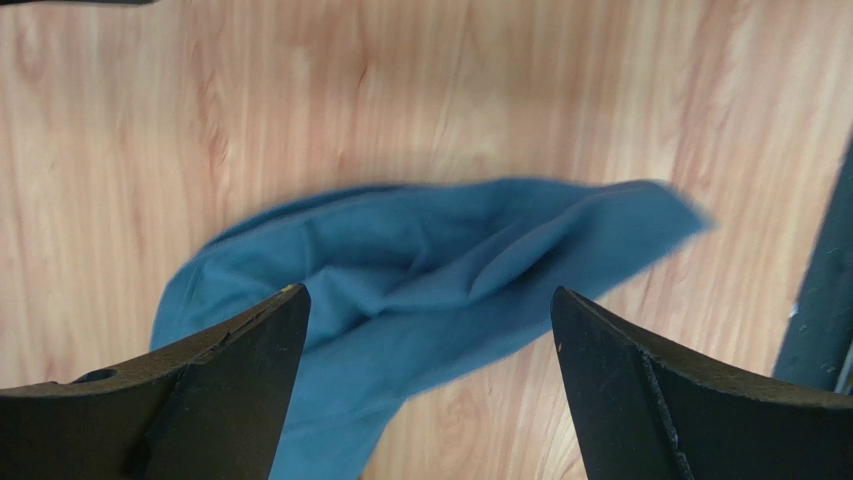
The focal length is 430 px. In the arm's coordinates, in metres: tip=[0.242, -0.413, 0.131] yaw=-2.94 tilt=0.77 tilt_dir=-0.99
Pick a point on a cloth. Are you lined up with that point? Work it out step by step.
Cloth: at (430, 265)
Spot straight below the gripper: (496, 247)
Error right in the picture ≈ -0.039 m
Error up in the picture ≈ -0.013 m
Picture right, in the arm's axes = (cos(yaw), sin(yaw)) = (cos(-2.94), sin(-2.94)) = (-0.980, -0.200)
Picture up, in the arm's axes = (-sin(yaw), cos(yaw)) = (0.200, -0.980)
Move = error right * picture right + error up * picture up = -0.039 * (-0.980, -0.200) + (-0.013) * (0.200, -0.980) = (0.036, 0.021) m
New position = tip + move = (0.242, -0.413) + (0.036, 0.021) = (0.278, -0.392) m
Distance to move = sqrt(0.036^2 + 0.021^2) = 0.042 m
Lined up (within 0.02 m)? 0.042 >= 0.02, so no
